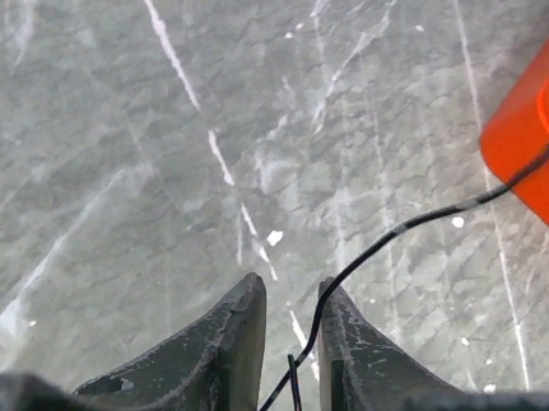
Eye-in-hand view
Q: Work out how far point (116,150) is from point (408,43).
Options: 65.7 centimeters | 35.6 centimeters | 19.3 centimeters
A: 19.3 centimeters
Q: Work out how far point (305,216) is from point (426,10).
Options: 17.6 centimeters | 34.0 centimeters
A: 17.6 centimeters
Q: Work out how far point (279,247) is from point (293,171).
Options: 4.3 centimeters | 0.9 centimeters | 2.0 centimeters | 9.2 centimeters
A: 4.3 centimeters
